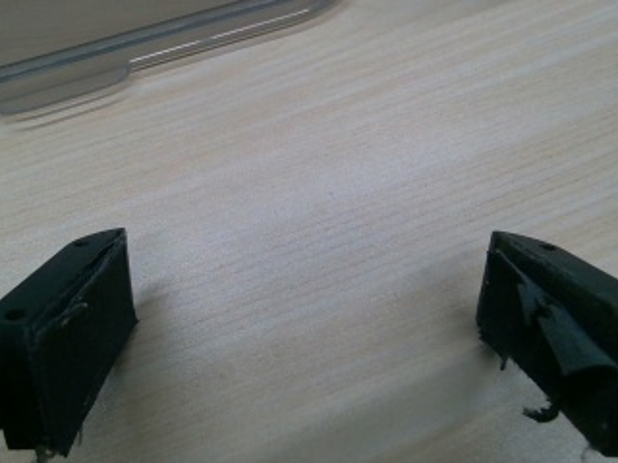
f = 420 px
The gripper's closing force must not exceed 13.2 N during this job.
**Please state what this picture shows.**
The picture shows a pale, wood-grained surface viewed between two black gripper fingers, with part of a clear object at the upper left.

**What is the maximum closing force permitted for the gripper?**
The maximum permitted closing force is 13.2 N.

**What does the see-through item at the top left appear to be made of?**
It appears to be made of clear plastic.

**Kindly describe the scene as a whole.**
A light surface with a streaked wood grain fills most of the view. Two dark gripper fingers with ragged edges enter from the lower left and lower right, and nothing is held between them. The rounded edge of a transparent object is partly visible at the upper left.

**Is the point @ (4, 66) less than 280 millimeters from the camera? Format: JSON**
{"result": true}

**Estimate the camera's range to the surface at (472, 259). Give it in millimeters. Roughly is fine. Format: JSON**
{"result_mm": 113}

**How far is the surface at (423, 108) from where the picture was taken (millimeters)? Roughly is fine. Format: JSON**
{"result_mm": 137}

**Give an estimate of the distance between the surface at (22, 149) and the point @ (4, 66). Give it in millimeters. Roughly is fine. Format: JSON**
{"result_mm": 38}

